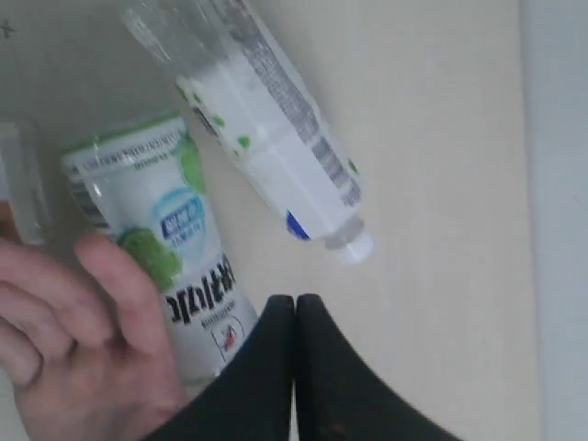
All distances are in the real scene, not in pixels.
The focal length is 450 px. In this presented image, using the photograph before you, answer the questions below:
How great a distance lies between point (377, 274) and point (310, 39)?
0.615 feet

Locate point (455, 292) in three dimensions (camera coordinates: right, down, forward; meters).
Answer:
(0.144, 0.080, 0.403)

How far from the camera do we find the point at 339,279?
35.5 centimetres

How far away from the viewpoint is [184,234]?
23.6cm

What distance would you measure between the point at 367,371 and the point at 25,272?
0.160 m

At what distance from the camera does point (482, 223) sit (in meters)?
0.405

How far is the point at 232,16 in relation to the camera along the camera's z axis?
23.2 centimetres

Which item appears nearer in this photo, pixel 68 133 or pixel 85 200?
pixel 85 200

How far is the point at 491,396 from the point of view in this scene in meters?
0.439

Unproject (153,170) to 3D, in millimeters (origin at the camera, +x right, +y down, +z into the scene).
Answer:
(-68, -16, 222)

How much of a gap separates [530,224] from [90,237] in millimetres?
393

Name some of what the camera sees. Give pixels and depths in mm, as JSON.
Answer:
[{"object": "green-dot-label bottle", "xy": [267, 129], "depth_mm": 249}]

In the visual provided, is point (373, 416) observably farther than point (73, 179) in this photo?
No

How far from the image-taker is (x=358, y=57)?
0.334 m

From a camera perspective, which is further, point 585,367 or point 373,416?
point 585,367

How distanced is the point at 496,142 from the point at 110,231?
325 millimetres

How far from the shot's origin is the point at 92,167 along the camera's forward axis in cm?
21.6

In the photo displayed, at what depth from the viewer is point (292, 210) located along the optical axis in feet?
0.899
